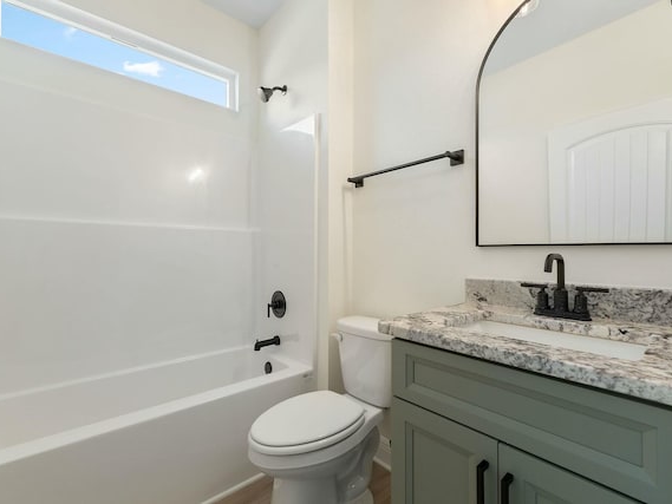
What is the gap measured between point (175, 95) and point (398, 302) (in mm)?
1886

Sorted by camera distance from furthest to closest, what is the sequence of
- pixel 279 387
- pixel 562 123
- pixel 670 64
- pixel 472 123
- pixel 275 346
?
pixel 275 346, pixel 279 387, pixel 472 123, pixel 562 123, pixel 670 64

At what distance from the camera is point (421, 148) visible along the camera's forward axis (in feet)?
5.13

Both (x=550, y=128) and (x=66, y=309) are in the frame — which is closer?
(x=550, y=128)

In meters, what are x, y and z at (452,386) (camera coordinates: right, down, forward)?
(0.31, 0.35, 0.83)

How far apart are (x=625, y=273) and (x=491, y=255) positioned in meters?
0.42

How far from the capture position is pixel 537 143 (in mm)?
1178

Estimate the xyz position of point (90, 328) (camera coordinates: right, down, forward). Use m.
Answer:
(-1.32, 0.41, 1.77)

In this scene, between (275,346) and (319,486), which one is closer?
(319,486)

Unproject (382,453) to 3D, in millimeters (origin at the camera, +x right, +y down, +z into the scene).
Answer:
(246, 1063, 1688)

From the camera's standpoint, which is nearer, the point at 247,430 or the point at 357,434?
the point at 357,434

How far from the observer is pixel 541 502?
67cm

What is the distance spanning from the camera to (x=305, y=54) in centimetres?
197

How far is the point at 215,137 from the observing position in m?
2.23

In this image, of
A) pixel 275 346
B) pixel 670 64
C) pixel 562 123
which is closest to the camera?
pixel 670 64

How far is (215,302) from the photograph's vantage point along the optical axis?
2.20m

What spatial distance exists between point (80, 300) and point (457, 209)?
6.47 ft

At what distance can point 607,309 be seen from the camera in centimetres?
98

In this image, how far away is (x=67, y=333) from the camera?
172cm

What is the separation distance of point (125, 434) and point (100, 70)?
187 cm

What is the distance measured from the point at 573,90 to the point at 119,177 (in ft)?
7.25

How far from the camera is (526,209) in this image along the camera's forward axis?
1209 millimetres

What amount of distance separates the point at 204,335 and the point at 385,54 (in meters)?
2.01
